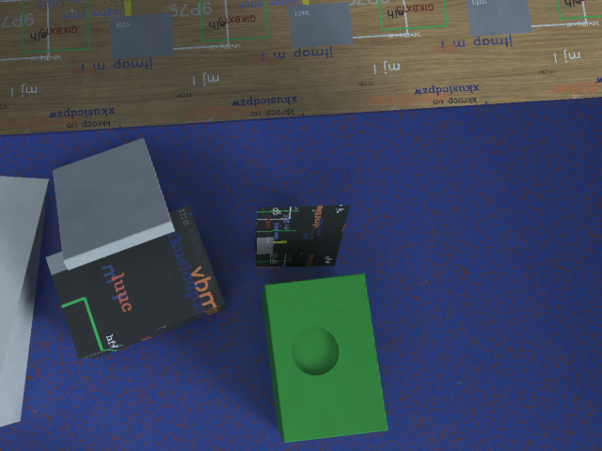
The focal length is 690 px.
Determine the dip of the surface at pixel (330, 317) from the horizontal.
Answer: 0°
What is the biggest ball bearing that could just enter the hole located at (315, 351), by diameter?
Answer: 2.4 centimeters
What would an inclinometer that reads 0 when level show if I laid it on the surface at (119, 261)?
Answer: 0°
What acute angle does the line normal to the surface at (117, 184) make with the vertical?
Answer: 40°
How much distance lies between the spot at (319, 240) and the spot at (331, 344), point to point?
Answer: 6.3 centimeters
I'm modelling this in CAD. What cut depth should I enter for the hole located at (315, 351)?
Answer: 0.4 centimeters
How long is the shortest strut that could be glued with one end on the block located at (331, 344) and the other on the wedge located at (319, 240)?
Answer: 1.2 centimeters
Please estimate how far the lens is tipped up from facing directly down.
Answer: 12°
